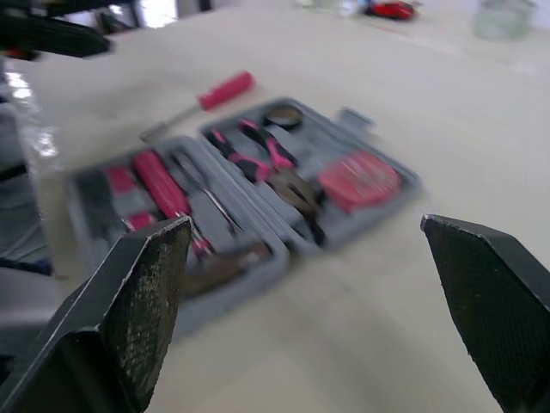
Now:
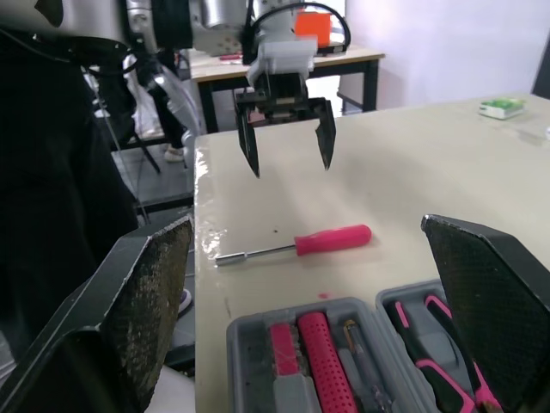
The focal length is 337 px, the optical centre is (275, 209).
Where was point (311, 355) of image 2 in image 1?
[144, 178]
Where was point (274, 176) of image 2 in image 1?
[103, 77]
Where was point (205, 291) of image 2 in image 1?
[42, 172]
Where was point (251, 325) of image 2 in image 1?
[89, 176]
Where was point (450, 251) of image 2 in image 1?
on the gripper
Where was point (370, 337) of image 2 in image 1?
[193, 154]
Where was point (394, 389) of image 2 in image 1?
[211, 176]
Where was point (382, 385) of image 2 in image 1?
[204, 178]
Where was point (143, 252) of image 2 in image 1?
on the gripper
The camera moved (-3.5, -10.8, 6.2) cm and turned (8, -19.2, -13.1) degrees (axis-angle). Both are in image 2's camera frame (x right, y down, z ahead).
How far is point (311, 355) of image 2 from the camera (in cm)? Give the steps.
Match in image 1: (144, 178)
Lens distortion: small
Without the rotation = (144, 178) rotated by (-8, 19.2, 13.1) degrees = (267, 211)
Parallax in y = 211 - 355 = -144 px
Pixels from centre = 211 - 209 = 2 px
Depth = (focal length · move down - pixels from centre · move ahead) / parallax = (337 · (-10.8) - 2 · 6.2) / (-144) = (-3639.6 - 12.4) / (-144) = -3652 / (-144) = 25.4 cm
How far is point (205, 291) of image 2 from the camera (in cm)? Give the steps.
Match in image 1: (42, 172)
Lens distortion: small
Without the rotation = (42, 172) rotated by (-8, 19.2, 13.1) degrees = (190, 189)
Parallax in y = 189 - 291 = -102 px
Pixels from centre = 189 - 209 = -20 px
Depth = (focal length · move down - pixels from centre · move ahead) / parallax = (337 · (-10.8) - (-20) · 6.2) / (-102) = (-3639.6 - (-124)) / (-102) = -3515.6 / (-102) = 34.5 cm
